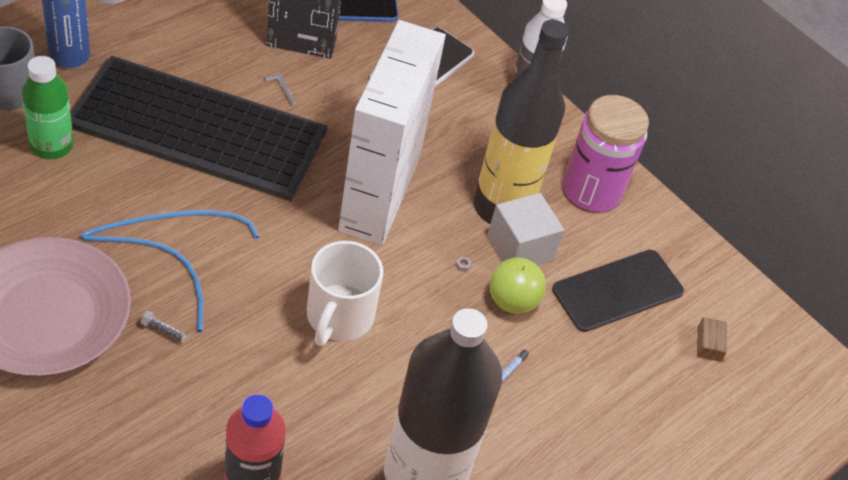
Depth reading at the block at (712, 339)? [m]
approximately 1.50m
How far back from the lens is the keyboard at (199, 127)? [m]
approximately 1.60m
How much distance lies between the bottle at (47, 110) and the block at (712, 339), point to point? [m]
approximately 0.83m
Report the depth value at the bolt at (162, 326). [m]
approximately 1.42m
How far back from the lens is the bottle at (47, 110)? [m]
approximately 1.49m
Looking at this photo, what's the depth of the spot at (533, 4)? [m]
approximately 2.03m
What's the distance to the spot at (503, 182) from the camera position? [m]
approximately 1.53m
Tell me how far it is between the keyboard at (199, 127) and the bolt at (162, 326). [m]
approximately 0.30m
